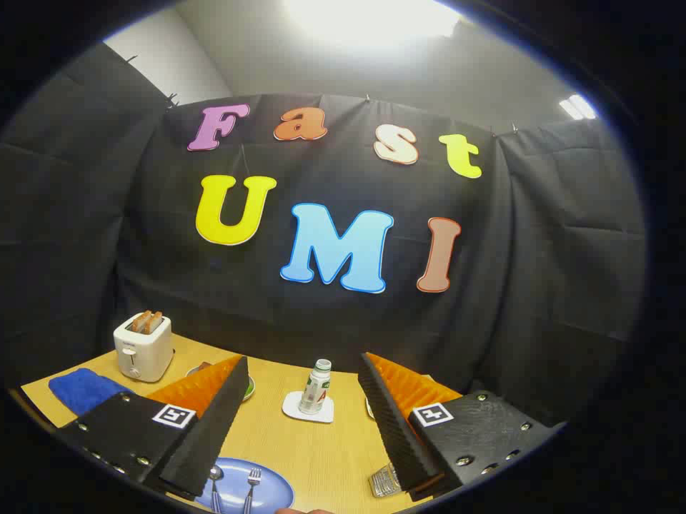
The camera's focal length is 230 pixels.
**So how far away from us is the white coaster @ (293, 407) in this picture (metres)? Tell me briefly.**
The depth of the white coaster @ (293, 407) is 0.487 metres.

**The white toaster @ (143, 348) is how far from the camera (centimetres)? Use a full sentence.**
The range from the camera to the white toaster @ (143, 348) is 37.2 centimetres.

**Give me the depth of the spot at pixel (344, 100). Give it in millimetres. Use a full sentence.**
The z-distance from the camera to the spot at pixel (344, 100) is 801 millimetres.

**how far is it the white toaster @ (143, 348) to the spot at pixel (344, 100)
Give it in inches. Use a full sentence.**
The real-world distance between the white toaster @ (143, 348) and the spot at pixel (344, 100) is approximately 48.7 inches.

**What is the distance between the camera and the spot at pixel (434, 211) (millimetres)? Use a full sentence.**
The distance from the camera to the spot at pixel (434, 211) is 778 millimetres.

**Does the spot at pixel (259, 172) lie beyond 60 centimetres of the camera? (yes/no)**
Yes

